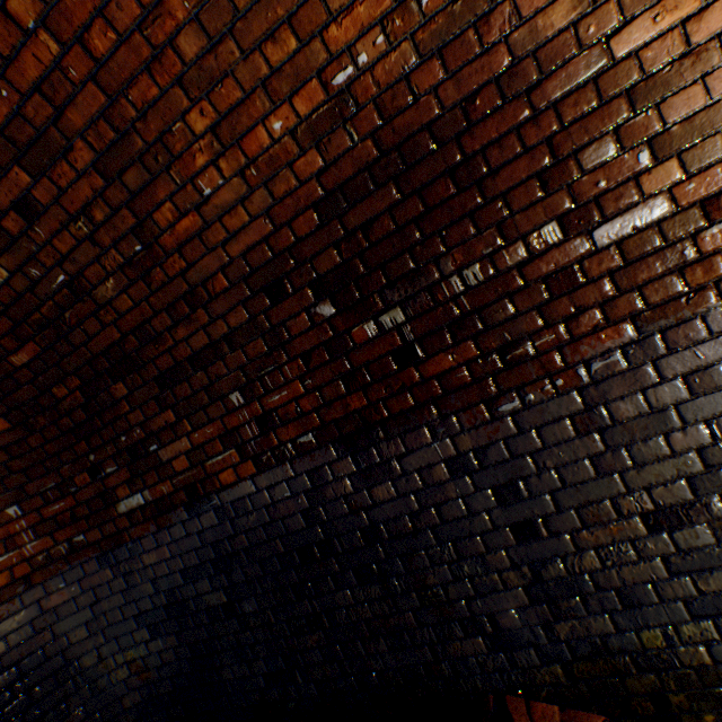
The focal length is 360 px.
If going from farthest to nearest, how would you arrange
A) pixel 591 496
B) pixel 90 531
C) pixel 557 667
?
pixel 90 531
pixel 557 667
pixel 591 496

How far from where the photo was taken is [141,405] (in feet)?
7.05

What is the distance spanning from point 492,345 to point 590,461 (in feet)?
2.02

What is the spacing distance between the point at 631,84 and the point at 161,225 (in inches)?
77.2

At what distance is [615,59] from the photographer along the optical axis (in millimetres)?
1237

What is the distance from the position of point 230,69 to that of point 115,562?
293 cm

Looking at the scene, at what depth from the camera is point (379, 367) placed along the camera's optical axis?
66.9 inches

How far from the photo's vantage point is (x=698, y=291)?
4.28 ft

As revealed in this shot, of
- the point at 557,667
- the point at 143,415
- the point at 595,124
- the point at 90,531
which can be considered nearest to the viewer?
the point at 595,124

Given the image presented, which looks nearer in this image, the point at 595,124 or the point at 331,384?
the point at 595,124

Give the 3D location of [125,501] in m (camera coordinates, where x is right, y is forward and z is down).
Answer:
(-1.52, 2.34, 0.91)

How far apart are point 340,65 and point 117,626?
11.5 ft

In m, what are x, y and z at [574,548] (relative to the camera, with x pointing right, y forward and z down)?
(0.91, 1.54, 0.80)

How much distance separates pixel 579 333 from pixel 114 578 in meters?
3.16

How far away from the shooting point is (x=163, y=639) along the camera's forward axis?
2400mm

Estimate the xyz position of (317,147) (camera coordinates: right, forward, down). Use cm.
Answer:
(-18, 149, -88)

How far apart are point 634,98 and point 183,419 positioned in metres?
2.48

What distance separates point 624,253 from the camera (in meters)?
1.35

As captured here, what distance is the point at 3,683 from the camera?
2.23 meters

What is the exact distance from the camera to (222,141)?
152 cm

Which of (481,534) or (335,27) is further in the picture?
(481,534)

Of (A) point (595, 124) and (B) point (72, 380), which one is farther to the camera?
(B) point (72, 380)

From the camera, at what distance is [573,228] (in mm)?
1386
